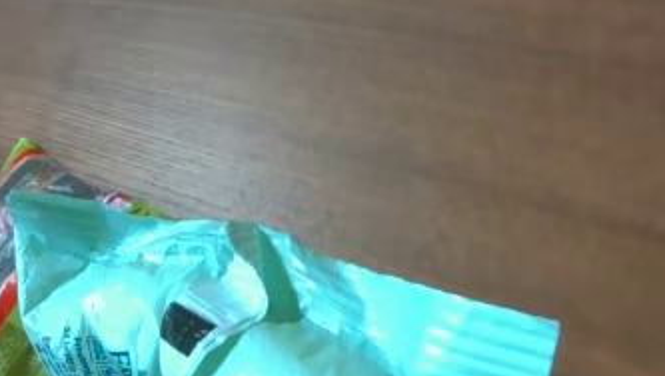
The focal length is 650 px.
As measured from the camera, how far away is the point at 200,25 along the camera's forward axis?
0.33 metres

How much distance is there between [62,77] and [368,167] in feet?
0.61

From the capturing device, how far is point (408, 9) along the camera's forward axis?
0.29m

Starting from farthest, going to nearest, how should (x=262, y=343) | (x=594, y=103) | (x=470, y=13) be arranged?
1. (x=470, y=13)
2. (x=594, y=103)
3. (x=262, y=343)

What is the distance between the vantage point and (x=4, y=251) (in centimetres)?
26.2

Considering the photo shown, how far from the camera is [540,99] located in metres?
0.25

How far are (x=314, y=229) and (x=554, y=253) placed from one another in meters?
0.09

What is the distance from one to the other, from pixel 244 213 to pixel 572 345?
13.5 centimetres

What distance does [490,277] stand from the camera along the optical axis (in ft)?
0.76

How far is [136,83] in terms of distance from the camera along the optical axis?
32.5 centimetres

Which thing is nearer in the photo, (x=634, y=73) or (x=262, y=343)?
(x=262, y=343)

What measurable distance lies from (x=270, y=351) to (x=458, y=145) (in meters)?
0.19

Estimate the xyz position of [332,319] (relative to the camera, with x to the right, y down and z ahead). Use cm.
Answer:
(0.0, 1.9, 9.1)

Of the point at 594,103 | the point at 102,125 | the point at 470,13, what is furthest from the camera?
the point at 102,125

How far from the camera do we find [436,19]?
28.4 cm

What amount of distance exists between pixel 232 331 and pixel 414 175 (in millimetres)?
181

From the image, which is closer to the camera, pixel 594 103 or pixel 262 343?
pixel 262 343

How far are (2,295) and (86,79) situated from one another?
0.14 metres

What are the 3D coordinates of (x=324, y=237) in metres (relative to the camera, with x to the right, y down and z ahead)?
(-0.004, 0.020, 0.256)

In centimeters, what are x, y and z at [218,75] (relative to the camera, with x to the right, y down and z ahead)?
(-5.5, -5.3, 31.0)

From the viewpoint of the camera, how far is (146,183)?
0.30m

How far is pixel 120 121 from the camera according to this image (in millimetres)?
318

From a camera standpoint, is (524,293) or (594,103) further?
(594,103)
